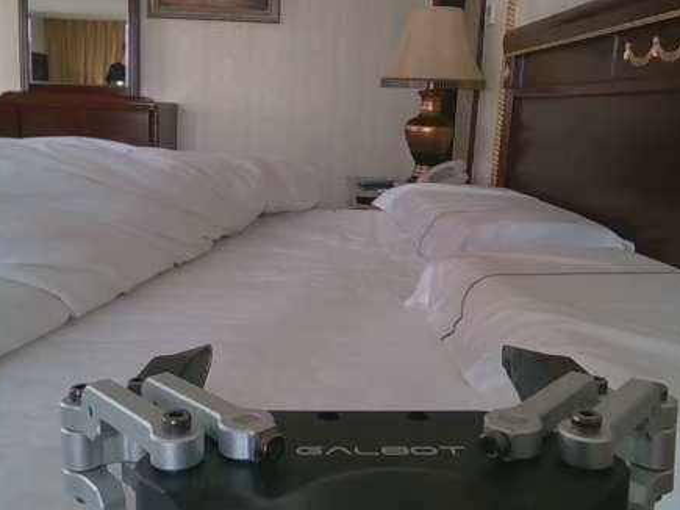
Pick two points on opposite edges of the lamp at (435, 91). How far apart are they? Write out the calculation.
Real span ~ 57.4 cm
Edges: (411, 12), (452, 144)
Span in the image = sqrt((452 - 411)**2 + (144 - 12)**2) = 138 px
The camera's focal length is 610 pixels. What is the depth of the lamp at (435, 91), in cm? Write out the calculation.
Depth = focal length * real span / span in the image = 610 * 57.4 / 138 = 253.7 cm
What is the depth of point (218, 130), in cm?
384.2
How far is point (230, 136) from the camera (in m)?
3.85
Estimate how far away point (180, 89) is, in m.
3.79
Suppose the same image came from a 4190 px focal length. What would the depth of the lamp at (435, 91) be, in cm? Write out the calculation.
Depth = focal length * real span / span in the image = 4190 * 57.4 / 138 = 1742.8 cm
